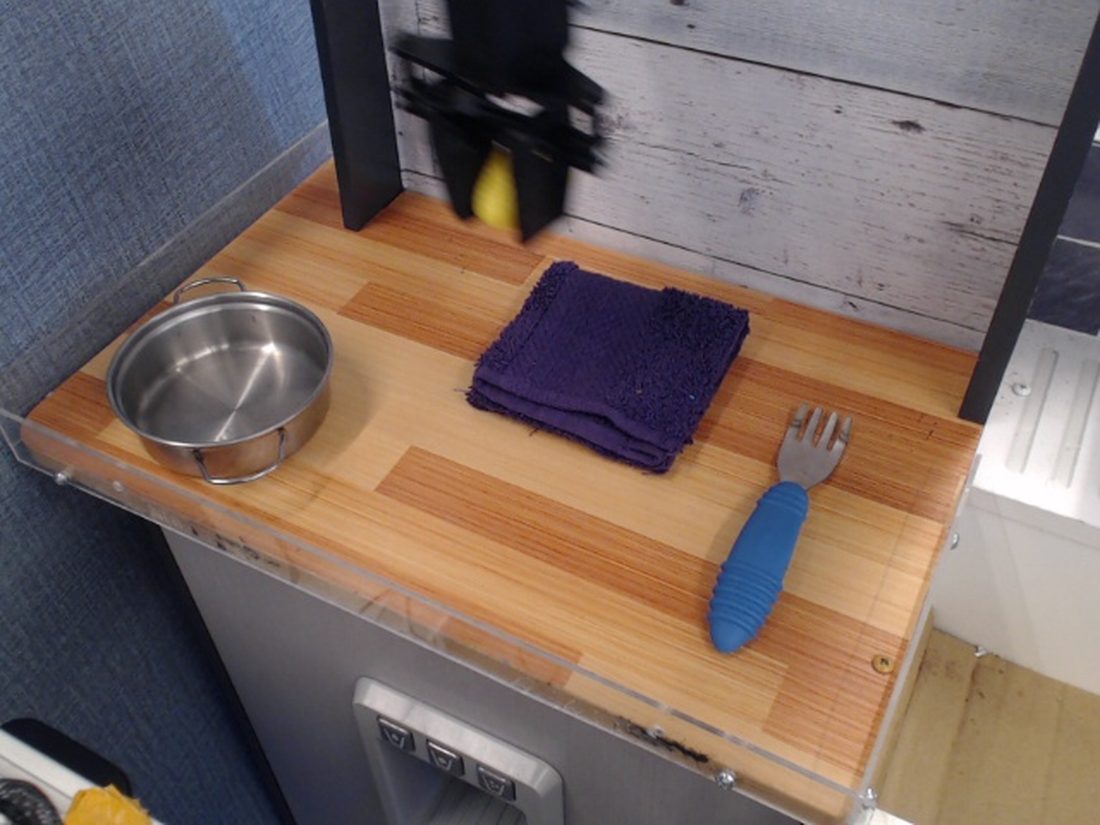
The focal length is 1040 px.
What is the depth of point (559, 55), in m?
0.405
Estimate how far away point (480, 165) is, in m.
0.441
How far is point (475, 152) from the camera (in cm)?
43.5
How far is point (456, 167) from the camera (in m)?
0.430
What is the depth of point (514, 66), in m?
0.389
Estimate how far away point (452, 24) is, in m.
0.387
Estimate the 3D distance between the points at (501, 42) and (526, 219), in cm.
6.9
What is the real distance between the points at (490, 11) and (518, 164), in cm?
5.6
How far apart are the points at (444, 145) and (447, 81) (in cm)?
2.5
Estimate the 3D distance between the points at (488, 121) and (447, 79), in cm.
2.8
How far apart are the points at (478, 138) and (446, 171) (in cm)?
1.9
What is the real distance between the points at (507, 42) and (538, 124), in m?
0.031
